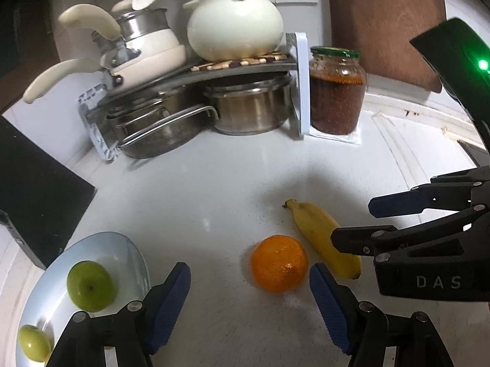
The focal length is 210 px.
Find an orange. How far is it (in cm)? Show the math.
Pixel: (279, 262)
Opposite edges: (252, 273), (306, 253)
Apparent size = sqrt((306 - 252)^2 + (273 - 253)^2) = 58 px
Real size ≈ 4.3 cm
Depth = focal length * real size / apparent size = 210 * 4.3 / 58 = 15.6 cm
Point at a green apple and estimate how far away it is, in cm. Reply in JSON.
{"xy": [91, 286], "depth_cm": 13.7}
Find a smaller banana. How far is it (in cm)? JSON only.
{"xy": [312, 220], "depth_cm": 18.0}
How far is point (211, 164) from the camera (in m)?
0.295
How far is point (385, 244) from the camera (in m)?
0.090
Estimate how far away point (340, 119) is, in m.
0.283
